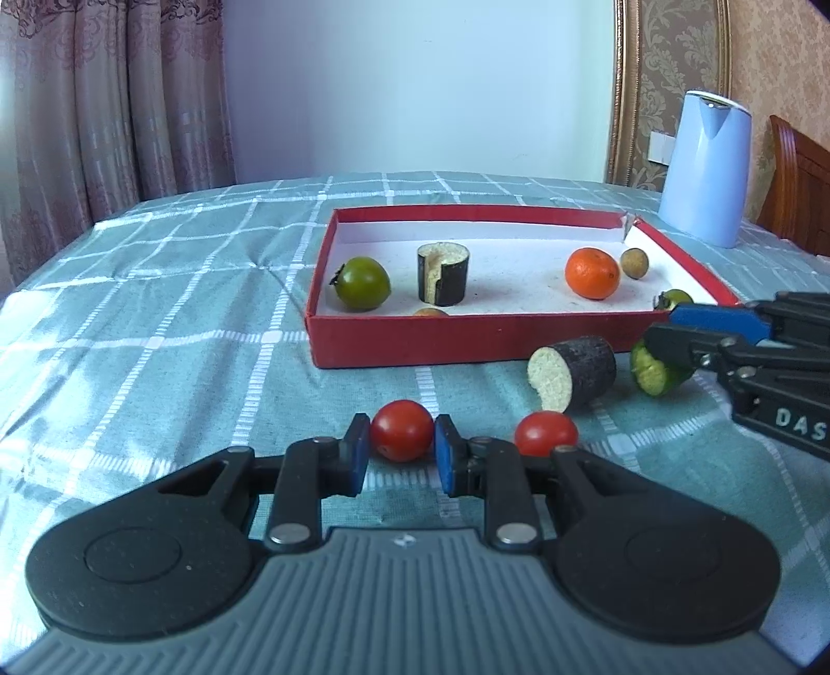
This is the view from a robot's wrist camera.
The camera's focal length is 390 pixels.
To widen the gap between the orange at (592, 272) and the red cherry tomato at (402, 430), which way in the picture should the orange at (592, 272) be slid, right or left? Right
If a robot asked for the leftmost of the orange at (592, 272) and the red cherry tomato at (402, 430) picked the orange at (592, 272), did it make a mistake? Yes
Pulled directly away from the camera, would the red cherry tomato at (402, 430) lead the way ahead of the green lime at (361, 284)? No
